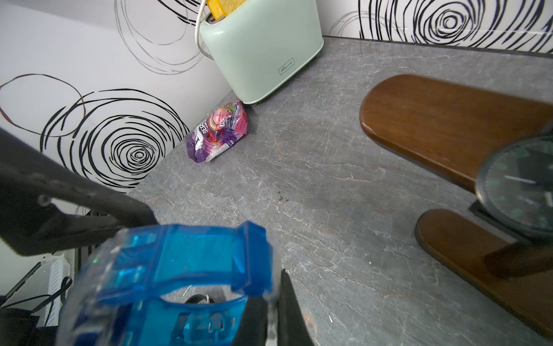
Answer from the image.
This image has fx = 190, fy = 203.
The spot at pixel (446, 246) — depth (centimetres)? 18.7 cm.
Judging from the image, how far is the spot at pixel (252, 45) from the spot at pixel (299, 332) (centimetres)? 39.8 cm.
How much distance lies between the spot at pixel (386, 64) and the spot at pixel (306, 102), point to point (centimetres)? 15.6 cm.
What's the depth to the spot at pixel (299, 332) (centimetres)? 6.1 cm.
